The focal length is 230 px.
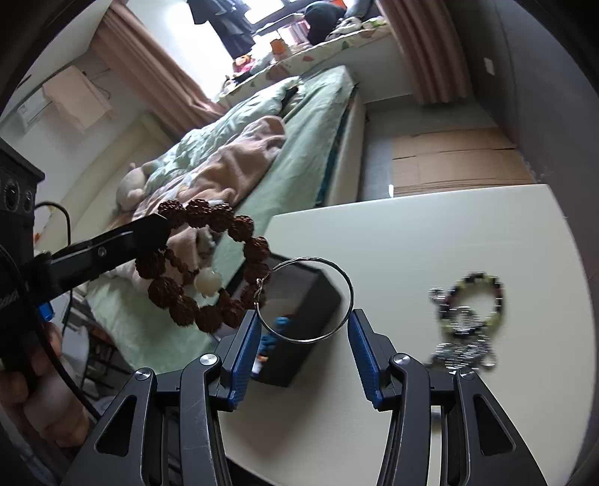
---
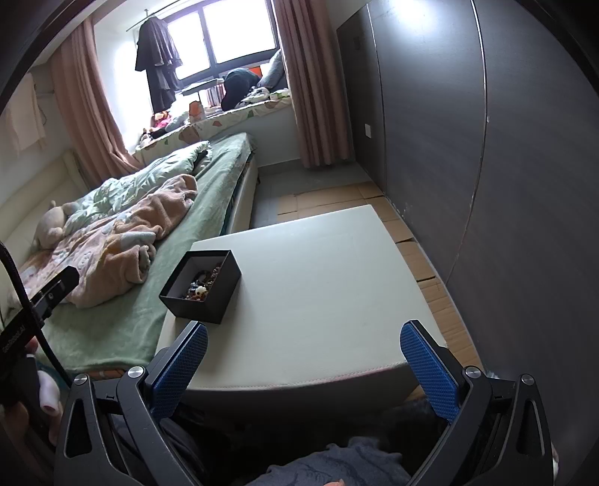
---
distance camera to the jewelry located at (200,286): 34.2 cm
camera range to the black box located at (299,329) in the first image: 19.7 cm
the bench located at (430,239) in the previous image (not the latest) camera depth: 22.3 cm
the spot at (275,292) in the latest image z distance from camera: 37.4 cm
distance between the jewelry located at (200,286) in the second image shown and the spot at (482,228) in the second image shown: 71.6 cm
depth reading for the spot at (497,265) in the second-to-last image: 16.5 cm
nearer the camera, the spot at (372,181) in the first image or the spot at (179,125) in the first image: the spot at (372,181) in the first image
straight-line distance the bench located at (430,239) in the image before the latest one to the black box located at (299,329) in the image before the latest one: 16.7 cm
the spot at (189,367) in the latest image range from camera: 8.5 cm
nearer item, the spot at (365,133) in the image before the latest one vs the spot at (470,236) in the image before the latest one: the spot at (470,236) in the image before the latest one
